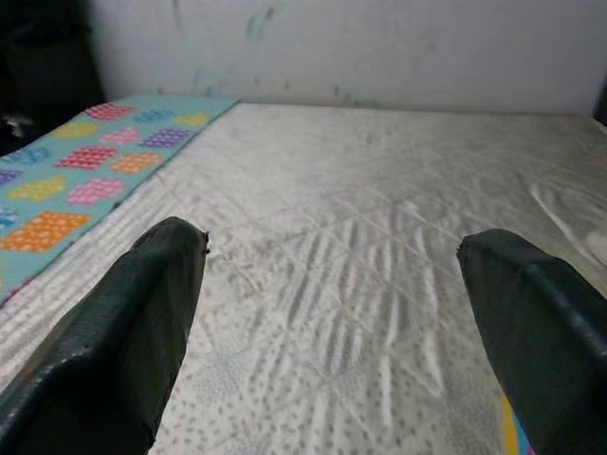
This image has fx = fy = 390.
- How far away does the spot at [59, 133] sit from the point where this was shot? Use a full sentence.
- The range from the camera to the spot at [59, 133] is 124.5 cm.
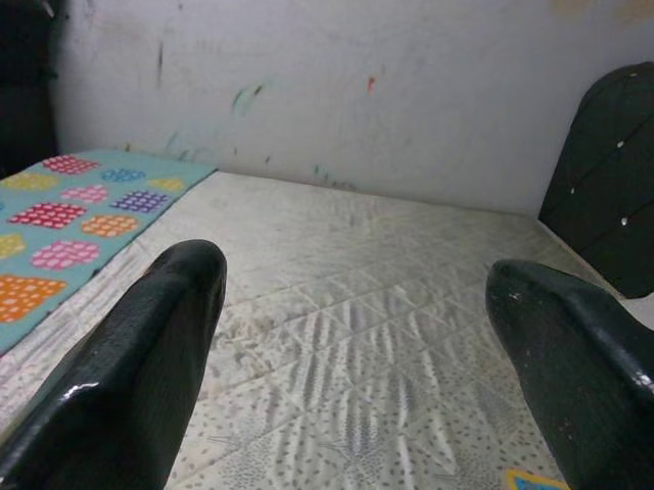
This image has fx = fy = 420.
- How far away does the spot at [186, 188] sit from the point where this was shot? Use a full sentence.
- The range from the camera to the spot at [186, 188] is 133.2 cm.
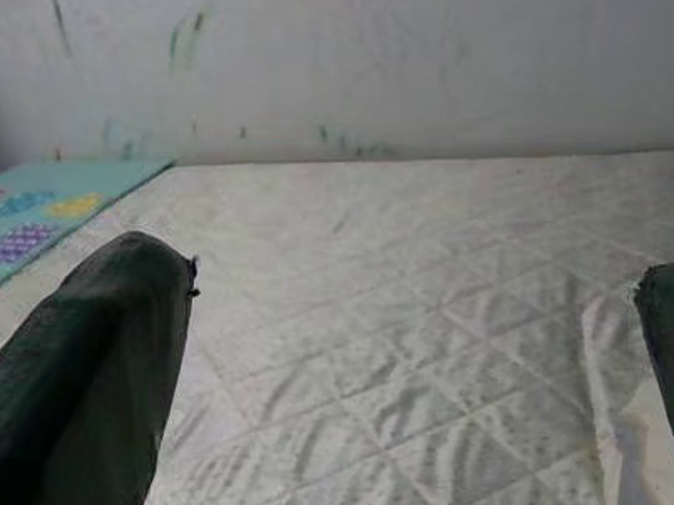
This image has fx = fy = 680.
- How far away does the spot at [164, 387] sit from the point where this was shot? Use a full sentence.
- The range from the camera to the spot at [164, 387] is 9.3 cm.
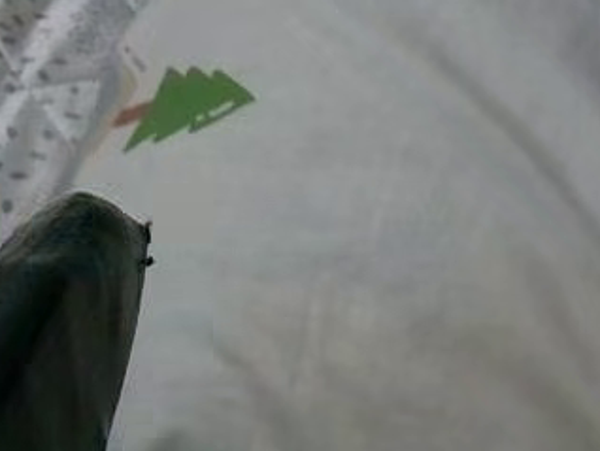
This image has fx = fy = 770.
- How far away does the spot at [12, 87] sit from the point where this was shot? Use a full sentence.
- The range from the camera to the spot at [12, 87] is 43.0 cm.
